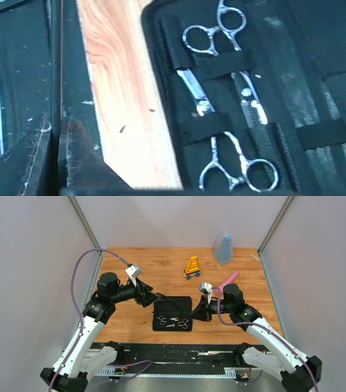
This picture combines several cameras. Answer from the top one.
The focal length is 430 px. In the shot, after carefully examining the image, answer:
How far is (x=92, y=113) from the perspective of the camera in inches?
15.55

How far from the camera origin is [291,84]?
0.362 meters

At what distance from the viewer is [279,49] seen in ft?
1.224

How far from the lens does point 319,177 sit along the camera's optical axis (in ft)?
1.105

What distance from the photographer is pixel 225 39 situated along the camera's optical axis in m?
0.384

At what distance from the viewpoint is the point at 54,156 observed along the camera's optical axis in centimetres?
10.6

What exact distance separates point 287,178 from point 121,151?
5.21 inches

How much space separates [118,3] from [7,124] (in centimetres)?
16.7

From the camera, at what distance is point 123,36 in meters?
0.415

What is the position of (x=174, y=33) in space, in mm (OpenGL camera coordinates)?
(0, 59, -390)

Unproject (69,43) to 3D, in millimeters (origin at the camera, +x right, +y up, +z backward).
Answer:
(-107, 57, -427)

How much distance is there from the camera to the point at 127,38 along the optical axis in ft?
1.356

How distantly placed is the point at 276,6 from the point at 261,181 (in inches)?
5.91

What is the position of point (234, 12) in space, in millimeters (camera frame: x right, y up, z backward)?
(52, 76, -391)

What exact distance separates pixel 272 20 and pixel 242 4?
0.098ft

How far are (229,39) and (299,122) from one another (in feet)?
0.286

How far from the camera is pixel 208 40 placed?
1.262 ft

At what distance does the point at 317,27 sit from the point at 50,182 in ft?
1.042
